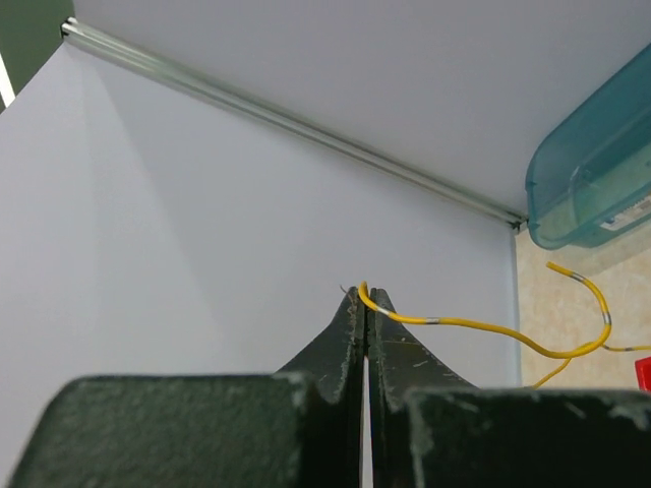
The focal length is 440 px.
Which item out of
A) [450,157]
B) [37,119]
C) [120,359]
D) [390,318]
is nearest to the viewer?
[390,318]

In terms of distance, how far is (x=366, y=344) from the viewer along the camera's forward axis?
98 millimetres

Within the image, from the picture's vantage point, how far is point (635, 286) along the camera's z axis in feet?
1.94

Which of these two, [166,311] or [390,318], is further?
[166,311]

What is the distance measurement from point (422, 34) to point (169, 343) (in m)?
0.60

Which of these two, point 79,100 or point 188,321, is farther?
point 79,100

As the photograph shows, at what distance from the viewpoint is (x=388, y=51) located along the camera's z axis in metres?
0.72

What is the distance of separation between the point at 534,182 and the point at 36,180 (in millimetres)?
825

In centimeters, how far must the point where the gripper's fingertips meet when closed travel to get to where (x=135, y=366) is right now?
55.1

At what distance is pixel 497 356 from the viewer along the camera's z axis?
80.0 cm

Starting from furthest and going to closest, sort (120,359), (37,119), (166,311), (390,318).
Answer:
(37,119), (166,311), (120,359), (390,318)

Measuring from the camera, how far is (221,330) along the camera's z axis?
2.183ft

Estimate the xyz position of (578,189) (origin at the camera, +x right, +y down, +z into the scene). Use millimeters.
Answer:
(468, -101, 769)

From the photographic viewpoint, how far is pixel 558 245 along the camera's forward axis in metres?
0.67

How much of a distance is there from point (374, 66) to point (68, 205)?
52.6cm

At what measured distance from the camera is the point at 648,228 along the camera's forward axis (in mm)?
601

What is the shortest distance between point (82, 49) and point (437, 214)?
0.72 m

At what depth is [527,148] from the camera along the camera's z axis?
816 millimetres

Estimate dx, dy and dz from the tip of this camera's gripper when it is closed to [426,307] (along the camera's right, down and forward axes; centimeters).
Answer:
(17.3, 9.8, 65.0)

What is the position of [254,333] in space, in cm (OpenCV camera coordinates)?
(-10.5, 13.7, 68.0)

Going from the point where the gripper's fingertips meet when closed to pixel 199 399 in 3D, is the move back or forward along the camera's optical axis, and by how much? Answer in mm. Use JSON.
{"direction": "back", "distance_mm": 114}

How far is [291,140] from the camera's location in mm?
873

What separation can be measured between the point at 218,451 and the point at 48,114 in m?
0.85

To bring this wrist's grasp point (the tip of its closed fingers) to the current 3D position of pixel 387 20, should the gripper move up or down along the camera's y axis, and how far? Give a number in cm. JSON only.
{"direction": "up", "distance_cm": 36.8}

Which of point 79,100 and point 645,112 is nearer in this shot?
point 645,112

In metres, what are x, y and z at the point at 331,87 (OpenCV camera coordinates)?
(0.012, -0.284, 0.802)

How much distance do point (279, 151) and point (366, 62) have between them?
0.23 metres
